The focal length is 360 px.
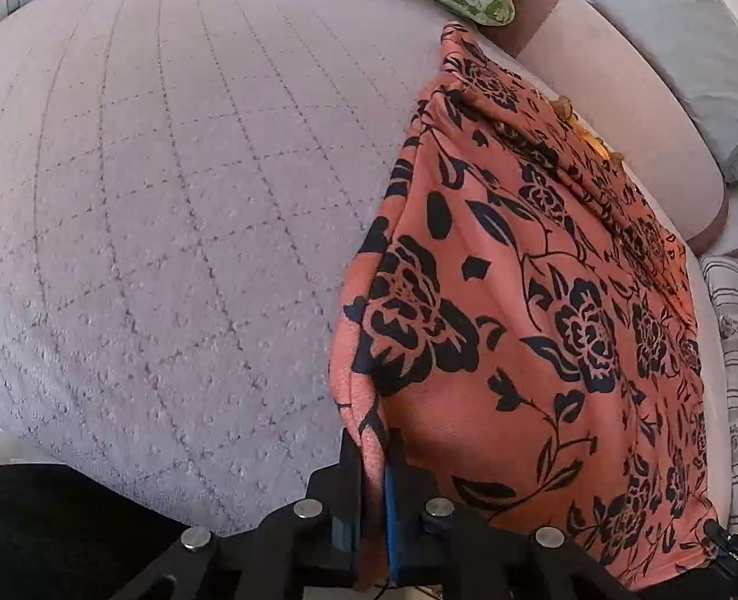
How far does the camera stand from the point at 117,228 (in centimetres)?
11.2

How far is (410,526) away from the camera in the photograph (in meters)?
0.07

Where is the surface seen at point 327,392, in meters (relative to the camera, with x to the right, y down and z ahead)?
(-0.015, 0.033, 0.123)

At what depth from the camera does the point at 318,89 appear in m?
0.19

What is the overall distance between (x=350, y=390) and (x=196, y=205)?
9.5cm

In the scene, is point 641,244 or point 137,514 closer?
point 137,514

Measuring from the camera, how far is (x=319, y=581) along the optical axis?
0.191ft

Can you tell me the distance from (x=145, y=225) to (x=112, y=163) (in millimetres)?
42

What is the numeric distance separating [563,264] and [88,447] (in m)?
0.26

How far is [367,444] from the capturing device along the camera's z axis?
10.3cm

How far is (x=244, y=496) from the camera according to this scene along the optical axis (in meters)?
0.10

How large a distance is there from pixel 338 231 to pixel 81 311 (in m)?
0.11

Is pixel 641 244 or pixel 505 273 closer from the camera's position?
pixel 505 273

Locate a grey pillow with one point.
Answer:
(687,44)

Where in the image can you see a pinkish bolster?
[629,102]

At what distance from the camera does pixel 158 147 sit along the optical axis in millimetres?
133

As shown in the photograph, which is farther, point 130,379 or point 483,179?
point 483,179

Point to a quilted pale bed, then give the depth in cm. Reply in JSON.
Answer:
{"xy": [134, 208], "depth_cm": 11.8}

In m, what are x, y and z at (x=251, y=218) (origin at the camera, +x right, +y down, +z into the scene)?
(-0.047, -0.034, 0.138)

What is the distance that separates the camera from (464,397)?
13.3 cm
